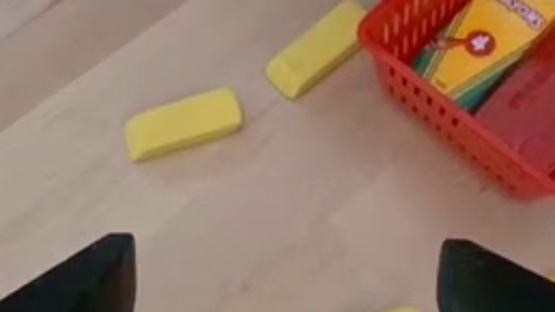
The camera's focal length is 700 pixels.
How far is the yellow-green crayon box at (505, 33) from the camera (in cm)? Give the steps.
Physical size: about 3.7 cm
Endpoints: (472, 1), (526, 53)
Size in the image = sqrt((526 - 472)^2 + (53 - 1)^2) = 75 px
Distance from the camera = focal length * physical size / size in the image = 700 * 3.7 / 75 = 34.5 cm
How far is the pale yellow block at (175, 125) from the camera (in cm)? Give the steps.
Physical size: about 5.7 cm
Endpoints: (127, 140), (236, 107)
Size in the image = sqrt((236 - 127)^2 + (140 - 107)^2) = 114 px
Distance from the camera = focal length * physical size / size in the image = 700 * 5.7 / 114 = 35.0 cm
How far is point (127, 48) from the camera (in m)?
0.378
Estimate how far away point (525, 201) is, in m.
0.326
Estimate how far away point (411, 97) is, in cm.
32.1
